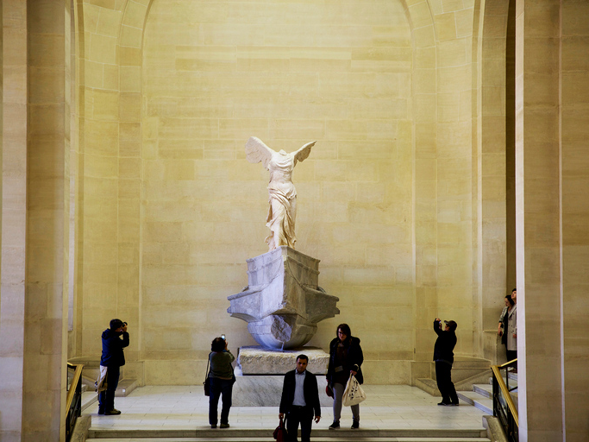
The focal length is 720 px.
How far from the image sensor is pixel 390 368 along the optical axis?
14.6 meters

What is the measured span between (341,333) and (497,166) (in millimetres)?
6071

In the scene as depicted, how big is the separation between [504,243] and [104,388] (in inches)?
305

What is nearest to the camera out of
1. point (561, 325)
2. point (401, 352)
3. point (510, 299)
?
point (561, 325)

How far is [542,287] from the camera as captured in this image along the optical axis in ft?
28.0

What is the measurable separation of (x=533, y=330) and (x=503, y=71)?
22.9 ft

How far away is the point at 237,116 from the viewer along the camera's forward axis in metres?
14.9

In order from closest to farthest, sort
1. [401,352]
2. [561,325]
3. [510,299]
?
[561,325] → [510,299] → [401,352]

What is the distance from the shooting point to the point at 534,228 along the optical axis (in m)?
8.59

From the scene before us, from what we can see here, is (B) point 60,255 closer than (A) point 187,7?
Yes

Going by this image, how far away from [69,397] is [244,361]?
11.1ft

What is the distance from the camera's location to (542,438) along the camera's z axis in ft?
27.4

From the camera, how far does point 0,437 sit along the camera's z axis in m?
8.43

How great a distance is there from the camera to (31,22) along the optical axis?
8897 mm

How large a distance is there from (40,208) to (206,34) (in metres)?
7.44

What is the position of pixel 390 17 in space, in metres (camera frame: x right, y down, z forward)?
(2.02, -4.30, 15.22)

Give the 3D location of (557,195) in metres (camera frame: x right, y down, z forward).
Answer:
(3.14, -0.30, 8.62)

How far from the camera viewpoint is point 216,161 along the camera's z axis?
1481cm

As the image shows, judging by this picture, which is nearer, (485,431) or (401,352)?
(485,431)

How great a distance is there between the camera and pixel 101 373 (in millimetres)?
10302

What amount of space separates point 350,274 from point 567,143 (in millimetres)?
6897

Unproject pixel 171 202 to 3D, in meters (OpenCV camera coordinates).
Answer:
(-2.53, -0.38, 14.69)

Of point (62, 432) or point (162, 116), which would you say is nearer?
point (62, 432)
